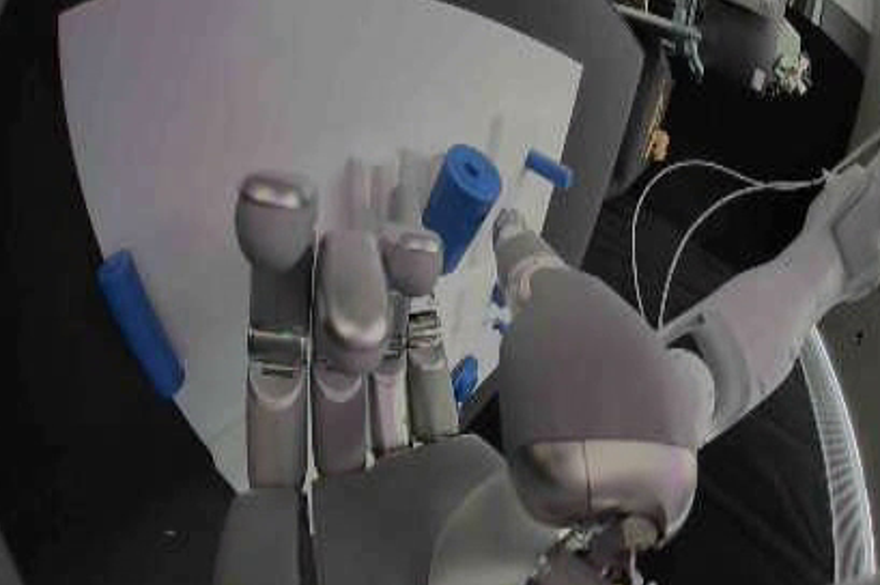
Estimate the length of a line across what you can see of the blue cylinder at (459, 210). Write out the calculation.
Actual span ≈ 2.9 cm
Edge pixels: (432, 197), (480, 221)
Span in pixels = √((480 − 432)² + (221 − 197)²) = 54 px
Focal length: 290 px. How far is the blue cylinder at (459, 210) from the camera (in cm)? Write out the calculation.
Distance from the camera = focal length × actual span / span in pixels = 290 × 2.9 / 54 = 15.6 cm
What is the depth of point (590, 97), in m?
0.339
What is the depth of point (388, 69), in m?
0.124
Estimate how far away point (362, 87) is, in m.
0.118
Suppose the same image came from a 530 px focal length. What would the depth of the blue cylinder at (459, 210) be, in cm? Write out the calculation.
Distance from the camera = focal length × actual span / span in pixels = 530 × 2.9 / 54 = 28.5 cm
